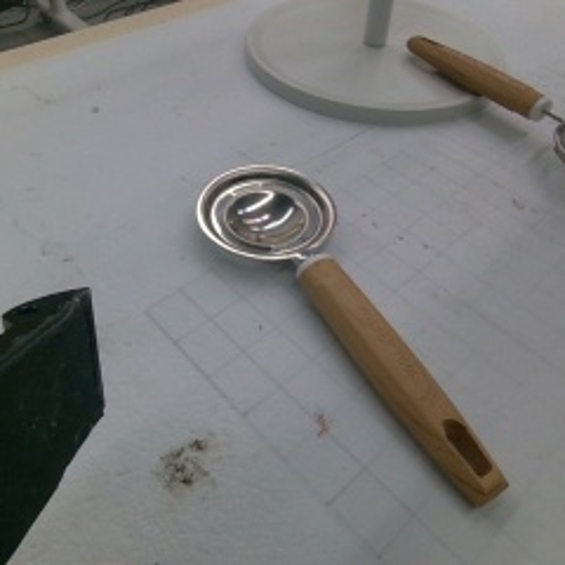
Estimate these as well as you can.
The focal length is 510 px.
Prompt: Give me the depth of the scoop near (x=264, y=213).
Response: 27.0 cm

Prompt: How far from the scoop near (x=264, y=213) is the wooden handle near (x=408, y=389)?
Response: 12.1 cm

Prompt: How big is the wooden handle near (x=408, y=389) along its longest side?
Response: 12.1 cm

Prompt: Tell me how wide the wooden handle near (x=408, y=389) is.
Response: 2.0 cm

